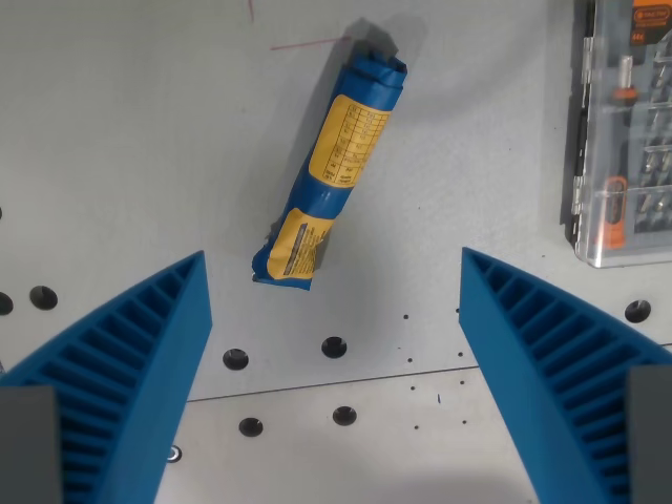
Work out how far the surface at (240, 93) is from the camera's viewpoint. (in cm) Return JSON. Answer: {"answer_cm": 37.1}
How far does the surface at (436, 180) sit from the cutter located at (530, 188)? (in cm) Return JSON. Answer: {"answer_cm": null}
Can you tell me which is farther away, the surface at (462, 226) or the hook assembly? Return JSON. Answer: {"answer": null}
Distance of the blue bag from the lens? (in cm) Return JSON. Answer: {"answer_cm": 35.6}
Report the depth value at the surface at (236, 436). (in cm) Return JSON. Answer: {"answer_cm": 48.3}
